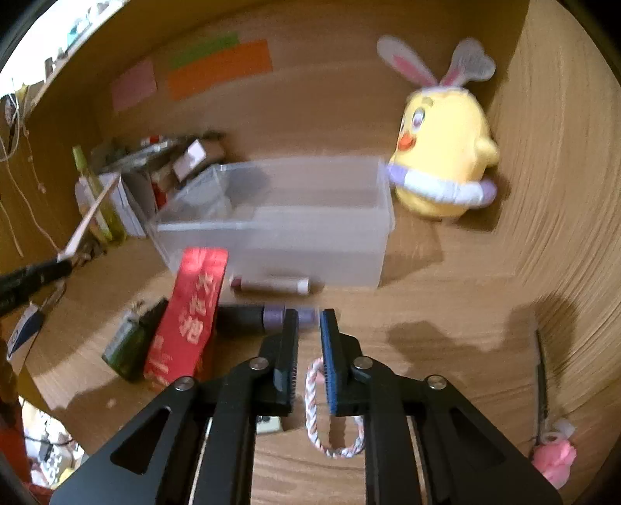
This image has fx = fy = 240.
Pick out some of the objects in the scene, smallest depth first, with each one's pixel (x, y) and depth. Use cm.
dark green bottle: [126, 354]; 15.5 cm
red packet: [184, 333]; 16.6 cm
yellow chick plush toy: [445, 147]; 20.8 cm
orange sticky note: [247, 59]; 28.5 cm
clear plastic box: [211, 199]; 34.6 cm

